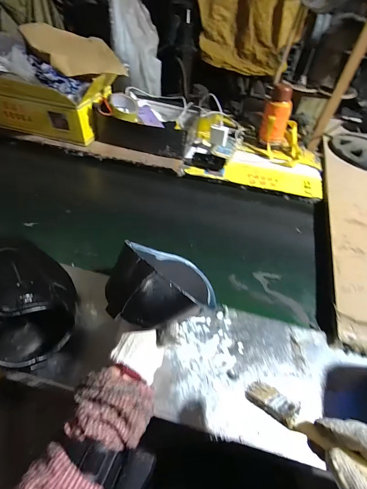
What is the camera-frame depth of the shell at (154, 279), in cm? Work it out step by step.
Edges: (104, 292), (214, 292)
Actual size across the view ≈ 19.6 cm
Size in the image = 214 - 104 = 110 px
Focal length ≈ 270 px
Depth = focal length * actual size / size in the image = 270 * 19.6 / 110 = 48.1 cm
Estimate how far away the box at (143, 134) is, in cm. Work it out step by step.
Edges: (93, 127), (192, 137)
Actual size across the view ≈ 35.9 cm
Size in the image = sqrt((192 - 93)^2 + (137 - 127)^2) = 100 px
Depth = focal length * actual size / size in the image = 270 * 35.9 / 100 = 96.9 cm
